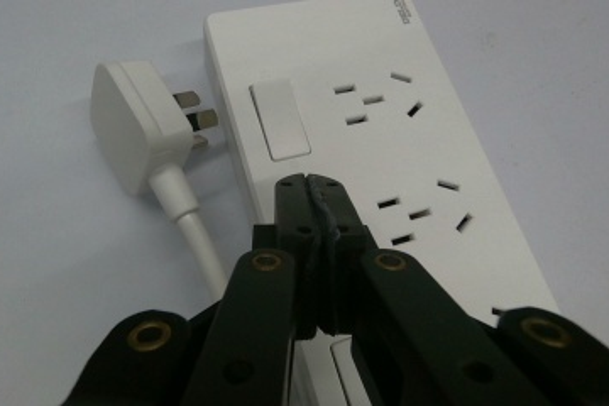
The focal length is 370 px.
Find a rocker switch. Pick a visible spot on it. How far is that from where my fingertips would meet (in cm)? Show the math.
Where the fingertips would meet: pixel (314, 224), depth ≈ 11.2 cm
Rocker switch: pixel (279, 119), depth ≈ 12.4 cm
Forward = object depth − fingertip depth = 12.4 − 11.2 = 1.2 cm
Right of the fingertips ≈ -1.0 cm
Down from the fingertips ≈ -3.5 cm
Total distance = √(forward² + right² + down²) = √(1.2² + (-1.0)² + (-3.5)²) = 3.8 cm
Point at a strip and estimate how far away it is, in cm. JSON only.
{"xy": [395, 134], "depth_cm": 12.8}
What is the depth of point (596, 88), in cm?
18.0
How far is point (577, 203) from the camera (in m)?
0.159
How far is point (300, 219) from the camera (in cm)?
8.2
